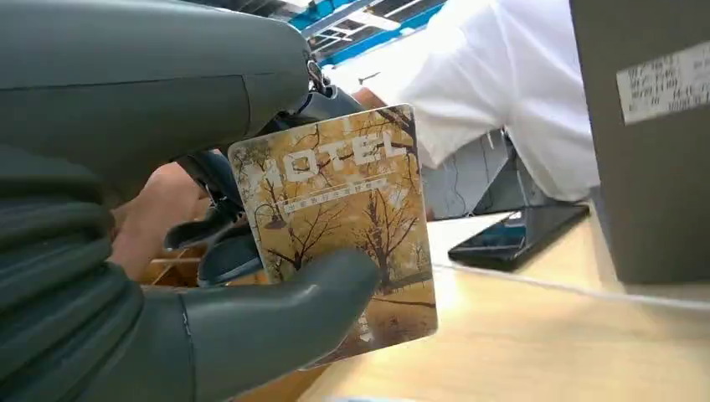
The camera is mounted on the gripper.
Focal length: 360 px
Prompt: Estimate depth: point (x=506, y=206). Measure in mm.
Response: 2011 mm.

